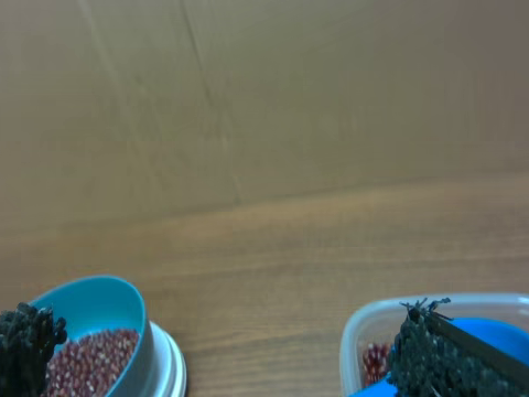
What's the left-right and up-down distance between where the gripper is pointing and the blue scoop seen at column 498, row 334?
The offset is 18.2 centimetres to the right and 11.3 centimetres down.
how far till the fingertips are even with the blue scoop seen at column 498, row 334
That'd be 10.9 centimetres.
